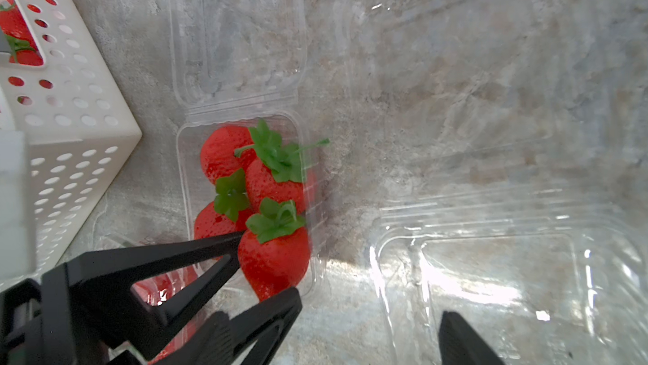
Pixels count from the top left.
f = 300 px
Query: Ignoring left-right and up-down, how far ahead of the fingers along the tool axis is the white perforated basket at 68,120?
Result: About 13.8 centimeters.
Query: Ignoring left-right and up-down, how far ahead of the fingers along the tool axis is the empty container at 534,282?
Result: About 4.3 centimeters.
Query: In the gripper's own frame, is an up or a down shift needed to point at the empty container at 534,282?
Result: Shift down.
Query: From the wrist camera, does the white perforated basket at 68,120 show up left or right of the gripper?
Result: left
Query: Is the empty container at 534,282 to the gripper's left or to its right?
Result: Should be right.
